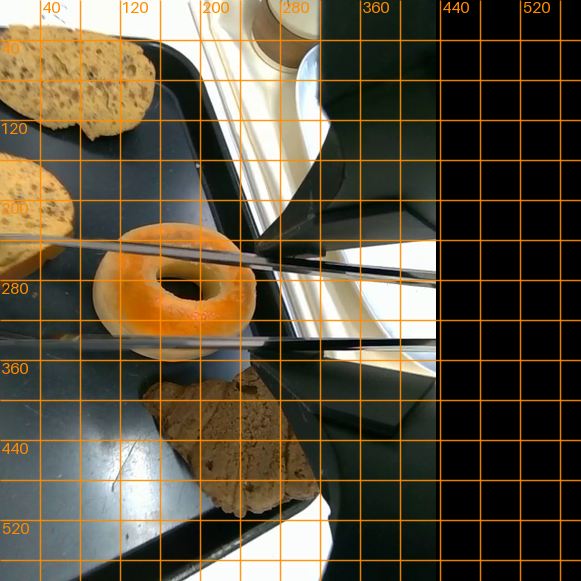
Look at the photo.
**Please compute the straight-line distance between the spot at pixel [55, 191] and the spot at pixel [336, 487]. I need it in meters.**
Roughly 0.209 m

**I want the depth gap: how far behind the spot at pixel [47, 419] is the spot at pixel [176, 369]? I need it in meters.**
Roughly 0.033 m

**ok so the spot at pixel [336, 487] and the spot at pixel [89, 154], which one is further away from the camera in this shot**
The spot at pixel [89, 154]

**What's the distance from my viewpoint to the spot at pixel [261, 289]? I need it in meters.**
Roughly 0.248 m

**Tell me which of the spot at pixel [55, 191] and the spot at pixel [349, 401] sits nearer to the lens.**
The spot at pixel [349, 401]

